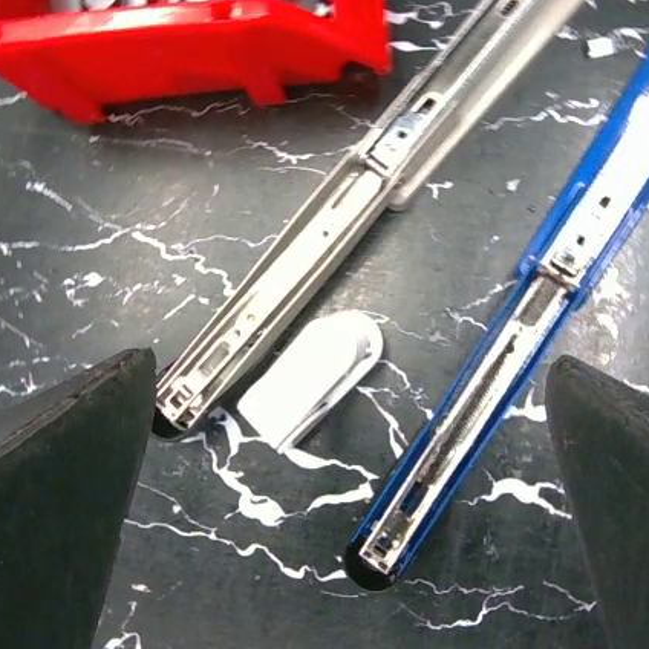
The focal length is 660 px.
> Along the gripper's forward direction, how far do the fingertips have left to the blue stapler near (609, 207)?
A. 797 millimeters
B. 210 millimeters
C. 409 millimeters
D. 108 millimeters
D.
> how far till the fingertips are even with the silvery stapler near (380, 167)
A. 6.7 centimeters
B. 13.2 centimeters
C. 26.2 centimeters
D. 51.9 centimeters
B.
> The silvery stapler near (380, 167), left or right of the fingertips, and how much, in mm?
right by 11 millimeters
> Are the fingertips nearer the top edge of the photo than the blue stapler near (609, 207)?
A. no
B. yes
A.
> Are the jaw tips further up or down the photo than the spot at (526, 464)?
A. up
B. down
A.
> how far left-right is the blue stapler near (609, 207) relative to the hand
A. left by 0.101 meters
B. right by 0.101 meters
B.
